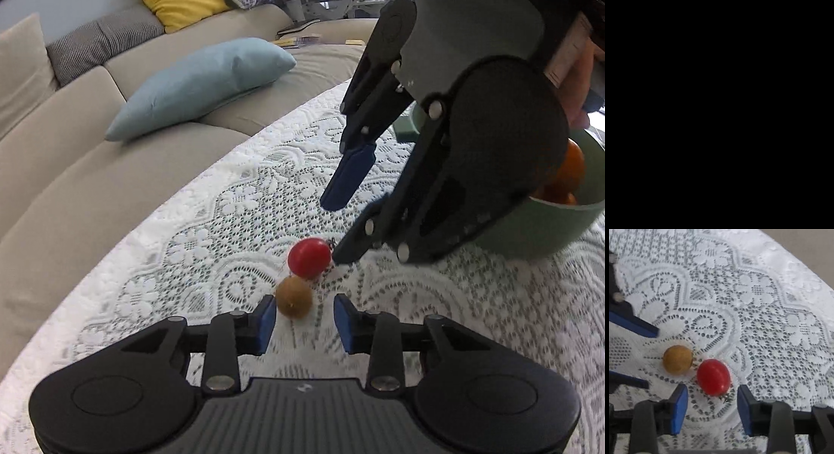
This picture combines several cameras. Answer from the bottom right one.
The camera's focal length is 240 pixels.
**Question:** Hey, how wide's the red fruit seen at (713, 376)?
Options: 2.9 cm | 5.8 cm | 1.5 cm | 0.7 cm
**Answer:** 2.9 cm

**Question:** Can you estimate how wide the brown fruit seen at (678, 359) actually is?
Options: 1.5 cm | 4.7 cm | 8.2 cm | 2.7 cm
**Answer:** 2.7 cm

